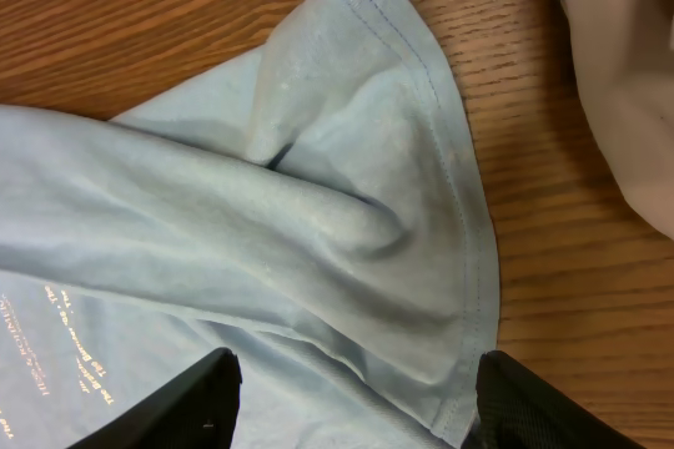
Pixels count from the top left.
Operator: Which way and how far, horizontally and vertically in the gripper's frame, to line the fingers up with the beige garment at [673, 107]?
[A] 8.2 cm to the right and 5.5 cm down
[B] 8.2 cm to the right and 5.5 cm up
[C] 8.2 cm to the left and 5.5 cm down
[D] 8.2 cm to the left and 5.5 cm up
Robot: [B]
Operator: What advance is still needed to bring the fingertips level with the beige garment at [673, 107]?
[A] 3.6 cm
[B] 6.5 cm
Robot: [A]
